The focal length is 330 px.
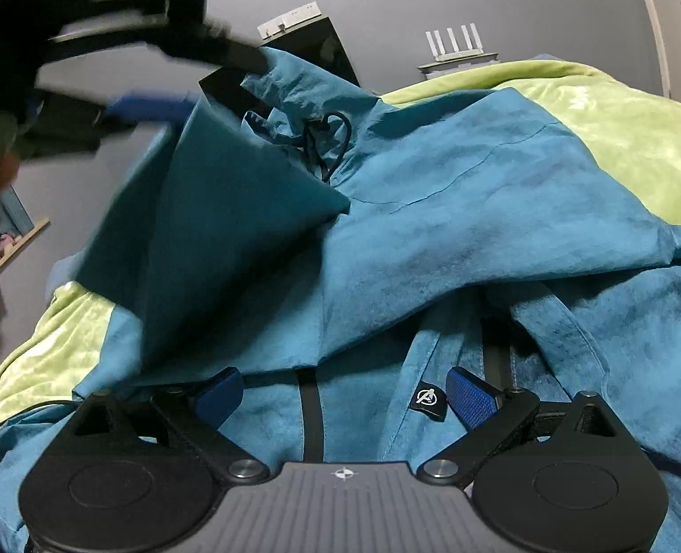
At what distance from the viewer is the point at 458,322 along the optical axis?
0.530ft

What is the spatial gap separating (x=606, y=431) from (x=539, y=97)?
0.550m

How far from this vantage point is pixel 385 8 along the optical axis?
1404 mm

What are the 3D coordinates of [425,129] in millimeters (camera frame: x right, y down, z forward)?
(106, -186, 383)

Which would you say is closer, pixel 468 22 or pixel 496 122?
pixel 496 122

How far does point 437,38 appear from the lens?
1460mm

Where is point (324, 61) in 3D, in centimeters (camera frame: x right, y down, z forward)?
(-9.3, -116.5, 153.5)

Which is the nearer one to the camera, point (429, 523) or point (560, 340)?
point (429, 523)

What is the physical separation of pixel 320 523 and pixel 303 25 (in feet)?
6.960

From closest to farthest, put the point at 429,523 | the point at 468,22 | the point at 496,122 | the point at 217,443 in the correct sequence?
the point at 429,523 → the point at 217,443 → the point at 496,122 → the point at 468,22

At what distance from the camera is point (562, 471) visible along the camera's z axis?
0.047 meters

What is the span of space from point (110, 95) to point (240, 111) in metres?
1.171

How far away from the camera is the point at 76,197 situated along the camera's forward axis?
5.866 feet

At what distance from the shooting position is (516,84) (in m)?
0.481

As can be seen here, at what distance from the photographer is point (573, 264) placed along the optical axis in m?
0.137

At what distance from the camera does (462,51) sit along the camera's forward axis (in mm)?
1472

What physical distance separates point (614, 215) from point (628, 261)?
0.043 m
